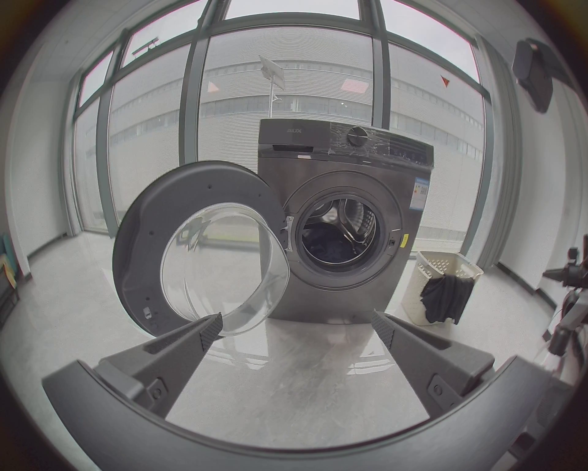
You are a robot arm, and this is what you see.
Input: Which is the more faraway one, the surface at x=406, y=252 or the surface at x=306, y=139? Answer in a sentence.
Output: Between the surface at x=406, y=252 and the surface at x=306, y=139, the more distant from the lens is the surface at x=406, y=252.
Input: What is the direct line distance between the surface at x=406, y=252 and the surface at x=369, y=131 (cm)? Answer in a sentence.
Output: The surface at x=406, y=252 and the surface at x=369, y=131 sit about 45.2 centimetres from each other.
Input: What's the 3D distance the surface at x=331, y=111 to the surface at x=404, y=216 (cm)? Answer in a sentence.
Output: The actual distance between the surface at x=331, y=111 and the surface at x=404, y=216 is close to 97.7 centimetres.
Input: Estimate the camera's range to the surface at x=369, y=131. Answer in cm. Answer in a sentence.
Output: From the viewpoint of this photo, the surface at x=369, y=131 is 39.5 centimetres away.
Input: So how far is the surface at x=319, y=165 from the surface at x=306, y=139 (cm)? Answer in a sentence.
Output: The vector from the surface at x=319, y=165 to the surface at x=306, y=139 has a length of 8.5 centimetres.
